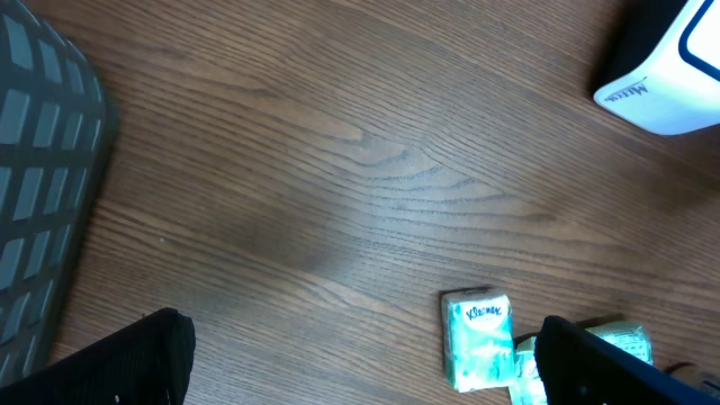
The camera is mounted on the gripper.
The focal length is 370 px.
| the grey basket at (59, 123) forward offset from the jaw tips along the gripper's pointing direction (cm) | 11 |
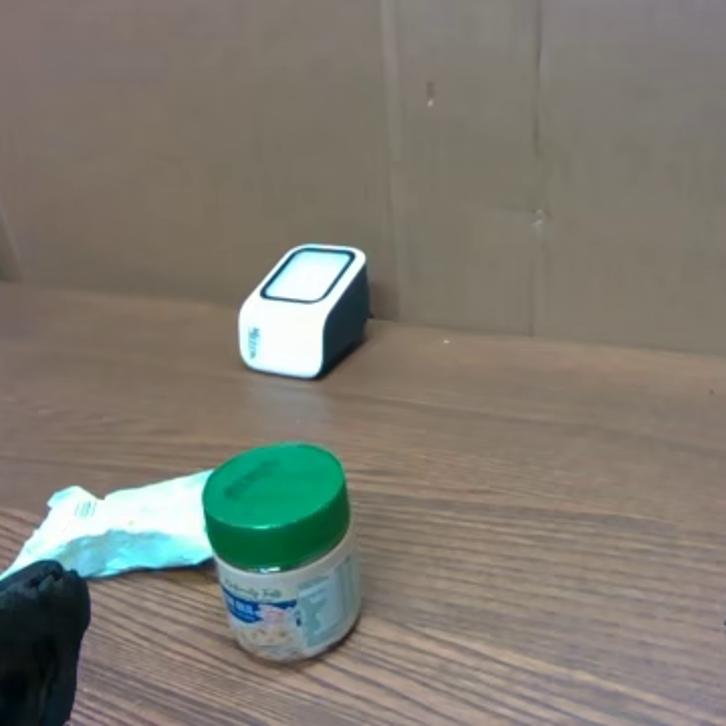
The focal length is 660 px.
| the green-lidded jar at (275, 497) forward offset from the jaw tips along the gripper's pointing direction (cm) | 17 |
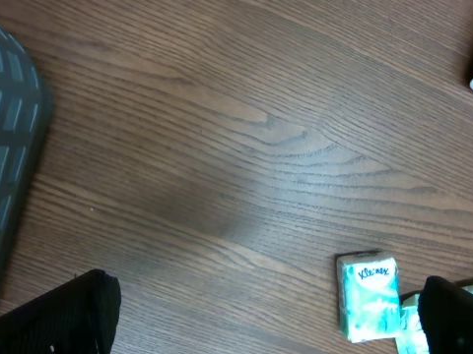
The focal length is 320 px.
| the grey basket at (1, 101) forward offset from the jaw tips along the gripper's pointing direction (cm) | 11 |
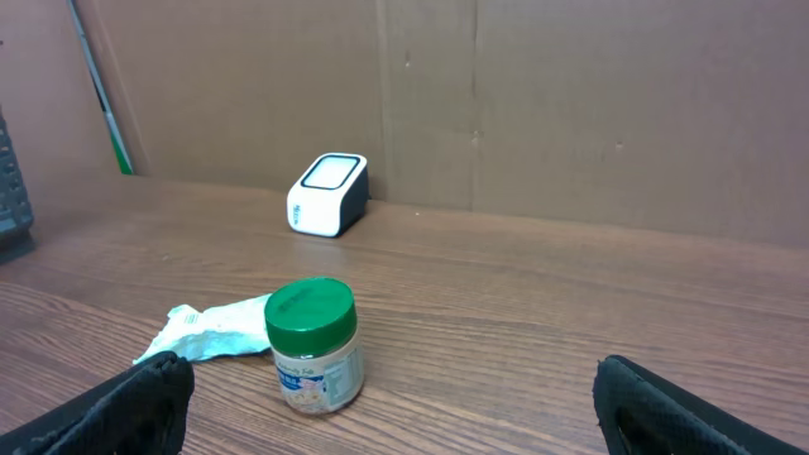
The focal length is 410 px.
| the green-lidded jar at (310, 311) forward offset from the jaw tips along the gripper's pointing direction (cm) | 17 |
